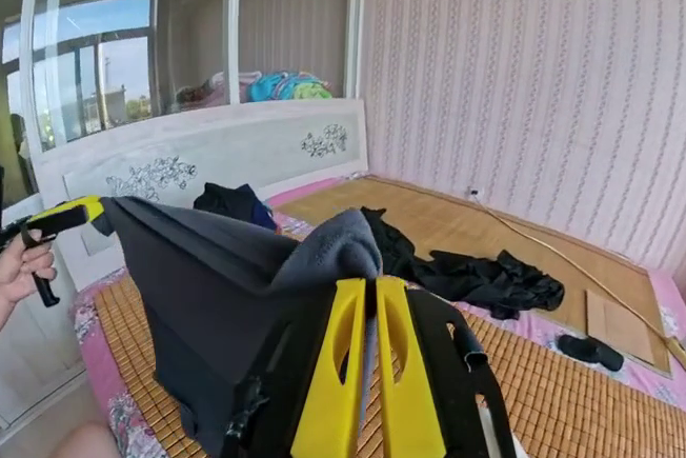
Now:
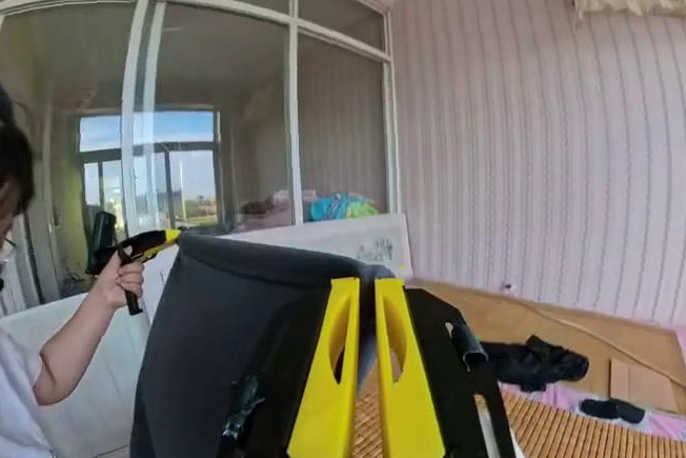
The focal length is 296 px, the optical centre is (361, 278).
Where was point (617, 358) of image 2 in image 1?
[592, 290]
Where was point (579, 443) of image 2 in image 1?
[557, 390]
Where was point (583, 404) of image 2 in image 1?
[560, 340]
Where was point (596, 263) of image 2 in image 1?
[576, 183]
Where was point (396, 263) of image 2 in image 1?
[349, 156]
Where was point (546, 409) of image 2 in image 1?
[520, 341]
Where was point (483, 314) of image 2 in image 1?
[446, 219]
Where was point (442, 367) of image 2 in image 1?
on the gripper
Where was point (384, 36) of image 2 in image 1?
out of view
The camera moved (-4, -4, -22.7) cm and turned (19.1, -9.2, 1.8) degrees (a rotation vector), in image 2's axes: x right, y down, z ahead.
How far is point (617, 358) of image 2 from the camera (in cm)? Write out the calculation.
Same point in image 1: (592, 290)
Lens distortion: too large to triangulate
Depth by eye ≈ 97.8 cm
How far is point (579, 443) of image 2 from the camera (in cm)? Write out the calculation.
Same point in image 1: (557, 390)
Lens distortion: too large to triangulate
Depth by eye ≈ 64.1 cm
